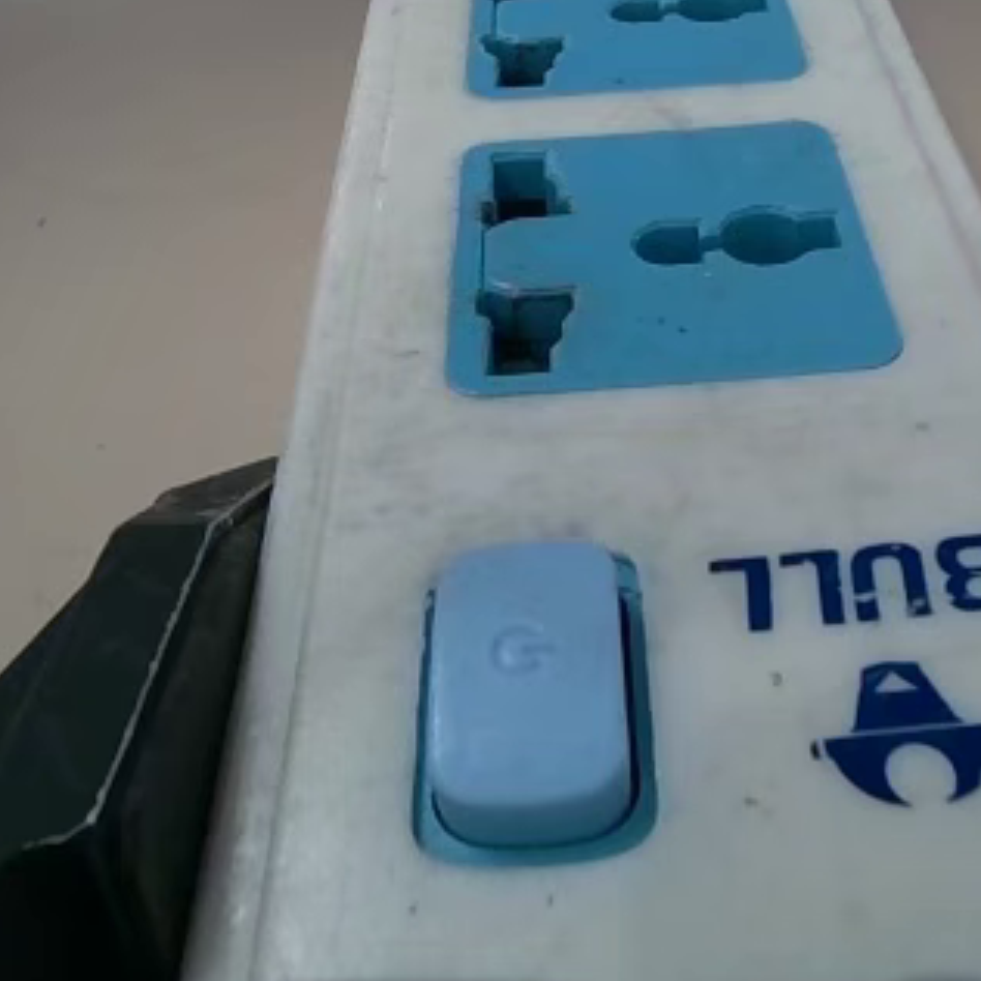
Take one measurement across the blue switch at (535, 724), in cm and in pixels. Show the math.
Physical span ≈ 1.7 cm
Edges: (535, 544), (535, 861)
Span in the image = 861 - 544 = 317 px
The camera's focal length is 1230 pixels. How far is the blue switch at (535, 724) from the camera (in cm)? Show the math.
Distance from the camera = focal length · physical span / span in the image = 1230 · 1.7 / 317 = 6.6 cm
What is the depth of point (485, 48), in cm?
12.0
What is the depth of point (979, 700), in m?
0.067
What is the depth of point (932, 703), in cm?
6.7
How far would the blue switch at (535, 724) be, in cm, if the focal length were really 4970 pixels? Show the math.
Distance from the camera = focal length · physical span / span in the image = 4970 · 1.7 / 317 = 26.7 cm
